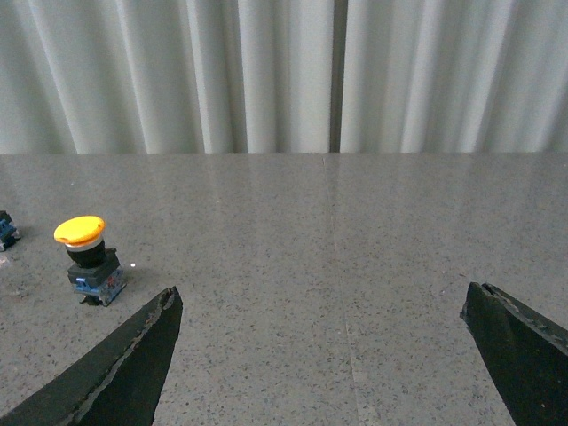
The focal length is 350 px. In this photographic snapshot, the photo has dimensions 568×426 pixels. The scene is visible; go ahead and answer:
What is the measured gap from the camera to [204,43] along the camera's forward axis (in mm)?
585

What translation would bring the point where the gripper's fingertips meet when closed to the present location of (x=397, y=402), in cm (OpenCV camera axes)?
(6.8, 10.2, 13.6)

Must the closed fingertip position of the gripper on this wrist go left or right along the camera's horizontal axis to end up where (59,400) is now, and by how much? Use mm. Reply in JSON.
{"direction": "left", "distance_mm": 46}

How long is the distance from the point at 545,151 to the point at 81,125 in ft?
2.86

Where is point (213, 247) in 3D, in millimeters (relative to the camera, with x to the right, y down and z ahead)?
(-79, 34, 397)

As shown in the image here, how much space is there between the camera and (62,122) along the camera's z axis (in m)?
0.67

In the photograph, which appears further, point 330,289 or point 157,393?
point 330,289

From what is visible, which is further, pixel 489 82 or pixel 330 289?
pixel 489 82

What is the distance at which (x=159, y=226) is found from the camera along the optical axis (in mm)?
437

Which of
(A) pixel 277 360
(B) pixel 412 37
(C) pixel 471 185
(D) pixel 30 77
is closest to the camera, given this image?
(A) pixel 277 360

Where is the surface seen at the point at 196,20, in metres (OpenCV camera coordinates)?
(-0.141, -0.316, 0.564)

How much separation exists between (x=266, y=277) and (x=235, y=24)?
1.485ft

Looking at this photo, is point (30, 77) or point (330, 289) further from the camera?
point (30, 77)

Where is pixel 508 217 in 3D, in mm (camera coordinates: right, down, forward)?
(285, 1, 446)

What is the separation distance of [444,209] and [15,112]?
758 mm

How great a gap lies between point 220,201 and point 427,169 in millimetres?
343

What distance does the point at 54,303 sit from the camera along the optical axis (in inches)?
12.68

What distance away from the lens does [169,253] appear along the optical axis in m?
0.39

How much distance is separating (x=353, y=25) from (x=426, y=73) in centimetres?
14.7

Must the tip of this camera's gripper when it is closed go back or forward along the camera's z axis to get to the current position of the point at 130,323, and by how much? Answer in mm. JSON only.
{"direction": "back", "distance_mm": 20}

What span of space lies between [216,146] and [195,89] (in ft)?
0.37

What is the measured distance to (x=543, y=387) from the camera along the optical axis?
0.07 metres

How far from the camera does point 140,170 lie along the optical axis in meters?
0.59

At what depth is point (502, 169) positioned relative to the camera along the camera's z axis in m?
0.58

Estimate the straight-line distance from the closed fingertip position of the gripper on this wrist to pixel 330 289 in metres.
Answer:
0.24

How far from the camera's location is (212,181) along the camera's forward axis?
1.816 ft

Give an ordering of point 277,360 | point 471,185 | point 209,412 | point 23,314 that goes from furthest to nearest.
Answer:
1. point 471,185
2. point 23,314
3. point 277,360
4. point 209,412
